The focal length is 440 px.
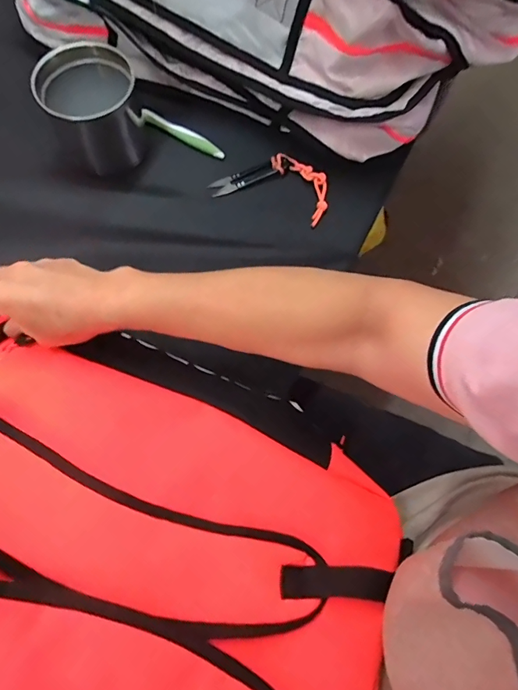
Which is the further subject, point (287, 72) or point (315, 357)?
point (287, 72)

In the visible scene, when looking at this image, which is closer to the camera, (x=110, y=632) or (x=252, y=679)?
(x=110, y=632)

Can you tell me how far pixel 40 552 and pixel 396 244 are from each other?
131.2 cm

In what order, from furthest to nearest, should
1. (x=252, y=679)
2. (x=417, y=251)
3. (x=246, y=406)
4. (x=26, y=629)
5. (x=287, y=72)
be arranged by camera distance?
1. (x=417, y=251)
2. (x=287, y=72)
3. (x=246, y=406)
4. (x=252, y=679)
5. (x=26, y=629)

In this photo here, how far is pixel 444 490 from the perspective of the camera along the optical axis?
45.4 centimetres

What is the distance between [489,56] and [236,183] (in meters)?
0.296

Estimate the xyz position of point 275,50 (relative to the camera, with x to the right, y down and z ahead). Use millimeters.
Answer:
(17, -321, 476)

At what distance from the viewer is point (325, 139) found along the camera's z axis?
0.502m

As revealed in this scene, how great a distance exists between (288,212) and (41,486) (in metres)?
0.375

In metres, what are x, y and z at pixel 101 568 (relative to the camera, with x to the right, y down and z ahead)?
(-0.112, 0.159, 0.310)

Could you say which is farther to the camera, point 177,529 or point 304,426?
point 304,426

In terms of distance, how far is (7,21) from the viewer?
57.9 centimetres

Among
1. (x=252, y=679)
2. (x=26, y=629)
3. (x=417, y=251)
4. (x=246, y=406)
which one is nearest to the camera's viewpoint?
(x=26, y=629)

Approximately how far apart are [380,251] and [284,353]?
119.7 cm

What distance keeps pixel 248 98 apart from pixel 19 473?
465mm

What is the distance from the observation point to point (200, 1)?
481 millimetres

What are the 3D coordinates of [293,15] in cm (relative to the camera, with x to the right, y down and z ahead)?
(3.5, -33.6, 44.7)

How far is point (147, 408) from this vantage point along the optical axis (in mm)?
380

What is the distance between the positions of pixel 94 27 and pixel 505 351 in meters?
0.625

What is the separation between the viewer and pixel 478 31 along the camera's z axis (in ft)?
1.452

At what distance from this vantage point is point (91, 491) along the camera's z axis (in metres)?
0.329

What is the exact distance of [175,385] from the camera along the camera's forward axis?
401 millimetres

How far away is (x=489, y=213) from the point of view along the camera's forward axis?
4.288ft
